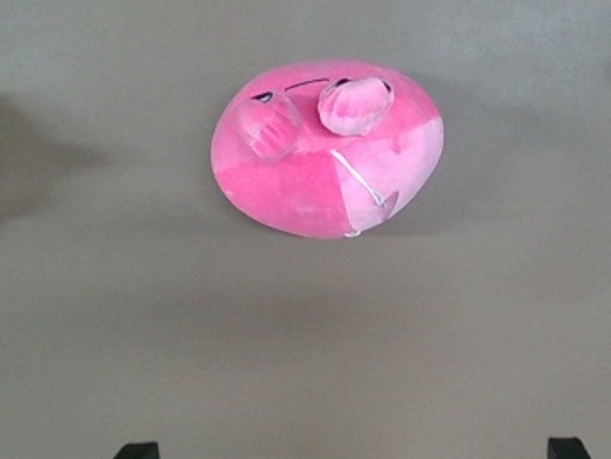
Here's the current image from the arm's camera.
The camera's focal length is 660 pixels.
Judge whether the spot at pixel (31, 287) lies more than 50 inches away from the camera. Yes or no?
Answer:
no
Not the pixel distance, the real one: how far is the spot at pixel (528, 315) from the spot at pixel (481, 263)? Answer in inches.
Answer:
2.8 inches
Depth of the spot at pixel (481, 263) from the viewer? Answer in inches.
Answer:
24.6 inches
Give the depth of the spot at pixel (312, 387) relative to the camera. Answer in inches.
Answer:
26.6 inches
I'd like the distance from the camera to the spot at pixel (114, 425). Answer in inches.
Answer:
28.1 inches
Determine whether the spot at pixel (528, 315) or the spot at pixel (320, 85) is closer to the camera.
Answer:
the spot at pixel (320, 85)
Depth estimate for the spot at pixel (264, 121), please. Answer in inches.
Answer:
16.9 inches
